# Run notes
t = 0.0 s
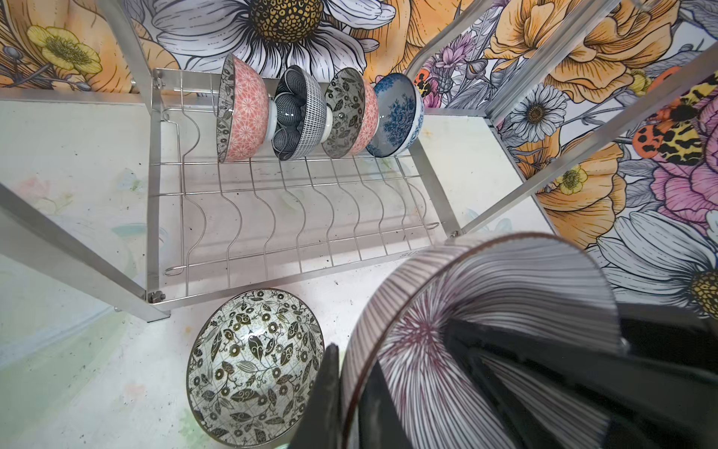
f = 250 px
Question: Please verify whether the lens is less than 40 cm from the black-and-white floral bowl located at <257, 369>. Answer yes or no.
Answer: yes

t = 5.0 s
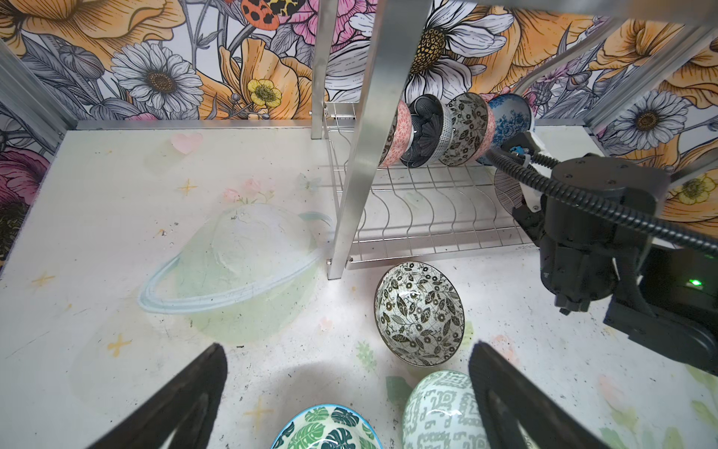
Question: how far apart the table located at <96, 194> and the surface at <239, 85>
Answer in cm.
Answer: 27.8 cm or so.

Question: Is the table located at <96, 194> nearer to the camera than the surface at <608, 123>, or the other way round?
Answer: the table located at <96, 194>

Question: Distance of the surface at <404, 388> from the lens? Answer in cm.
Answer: Its depth is about 32.4 cm.

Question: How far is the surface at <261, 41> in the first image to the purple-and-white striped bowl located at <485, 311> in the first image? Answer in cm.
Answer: Close to 44.2 cm.

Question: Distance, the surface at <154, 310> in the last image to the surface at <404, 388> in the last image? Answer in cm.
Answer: roughly 33.6 cm

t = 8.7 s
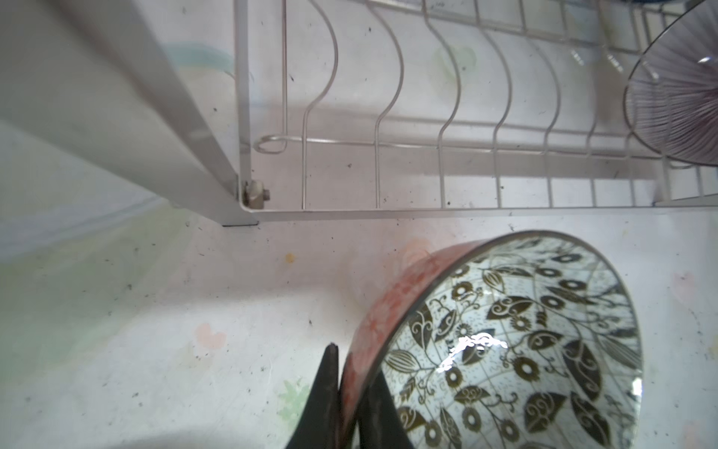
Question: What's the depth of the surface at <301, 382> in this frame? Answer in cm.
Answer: It's roughly 15.2 cm from the lens.

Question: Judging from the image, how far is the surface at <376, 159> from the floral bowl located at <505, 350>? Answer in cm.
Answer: Somewhere around 12.5 cm.

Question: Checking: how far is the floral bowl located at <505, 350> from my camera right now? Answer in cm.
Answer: Depth: 12.2 cm.

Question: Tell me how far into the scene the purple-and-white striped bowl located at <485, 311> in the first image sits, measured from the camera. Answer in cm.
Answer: Approximately 11.7 cm.

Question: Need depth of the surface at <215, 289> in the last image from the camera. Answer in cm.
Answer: Around 14.6 cm.

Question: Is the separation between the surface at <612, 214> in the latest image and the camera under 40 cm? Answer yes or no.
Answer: yes

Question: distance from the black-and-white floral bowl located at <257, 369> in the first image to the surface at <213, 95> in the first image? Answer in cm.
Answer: Roughly 35.7 cm in a straight line.

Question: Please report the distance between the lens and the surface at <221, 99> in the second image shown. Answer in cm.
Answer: Around 47.9 cm.

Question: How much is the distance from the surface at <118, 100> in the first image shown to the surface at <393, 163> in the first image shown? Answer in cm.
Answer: Estimated: 44.7 cm.

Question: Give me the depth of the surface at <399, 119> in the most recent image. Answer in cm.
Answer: Its depth is about 18.1 cm.

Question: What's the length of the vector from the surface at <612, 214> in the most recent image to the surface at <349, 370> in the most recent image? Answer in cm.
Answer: 28.6 cm or so.

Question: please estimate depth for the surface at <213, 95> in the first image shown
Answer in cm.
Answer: Depth: 37.9 cm.

